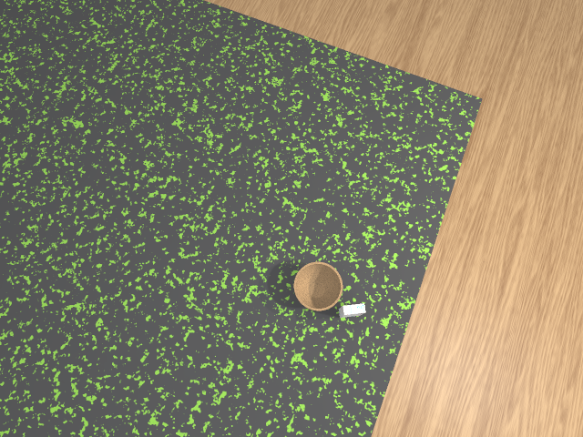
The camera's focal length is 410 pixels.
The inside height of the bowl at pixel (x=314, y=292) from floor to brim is 4.0 centimeters.
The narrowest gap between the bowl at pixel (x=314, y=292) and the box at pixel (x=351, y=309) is 1.0 centimeters.
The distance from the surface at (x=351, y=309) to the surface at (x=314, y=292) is 8.5 centimeters.
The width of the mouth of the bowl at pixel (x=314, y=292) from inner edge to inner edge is 7.5 centimeters.
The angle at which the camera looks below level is 72°.
